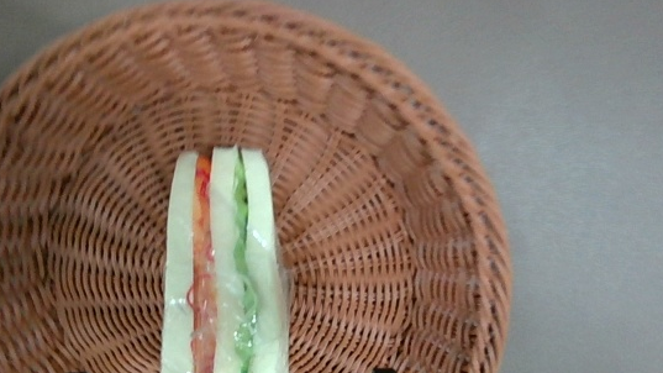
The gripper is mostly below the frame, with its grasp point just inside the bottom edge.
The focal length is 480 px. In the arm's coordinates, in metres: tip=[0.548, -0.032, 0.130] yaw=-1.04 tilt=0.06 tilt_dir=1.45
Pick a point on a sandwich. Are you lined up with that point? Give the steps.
Sandwich: pixel (225, 318)
Where the gripper would land: (271, 330)
Gap right in the image ≈ -0.019 m
Gap up in the image ≈ 0.007 m
Image right, in the arm's axes = (cos(yaw), sin(yaw)) = (cos(-1.04), sin(-1.04)) = (0.506, -0.862)
Image up, in the arm's axes = (-sin(yaw), cos(yaw)) = (0.862, 0.506)
Move = gap right * image right + gap up * image up = -0.019 * (0.506, -0.862) + 0.007 * (0.862, 0.506) = (-0.004, 0.020) m
Goal = tip + move = (0.548, -0.032) + (-0.004, 0.020) = (0.544, -0.012) m
Length of the move = sqrt((-0.004)^2 + 0.020^2) = 0.02040 m
Lined up (within 0.02 m)? 0.02040 >= 0.02, so no
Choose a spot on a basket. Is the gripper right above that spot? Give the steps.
Basket: pixel (46, 225)
Where the gripper would land: (271, 330)
Gap right in the image ≈ -0.139 m
Gap up in the image ≈ 0.034 m
Image right, in the arm's axes = (cos(yaw), sin(yaw)) = (cos(-1.04), sin(-1.04)) = (0.506, -0.862)
Image up, in the arm's axes = (-sin(yaw), cos(yaw)) = (0.862, 0.506)
Move = gap right * image right + gap up * image up = -0.139 * (0.506, -0.862) + 0.034 * (0.862, 0.506) = (-0.041, 0.137) m
Goal = tip + move = (0.548, -0.032) + (-0.041, 0.137) = (0.507, 0.105) m
Length of the move = sqrt((-0.041)^2 + 0.137^2) = 0.143 m
Lined up (within 0.02 m)? 0.143 >= 0.02, so no
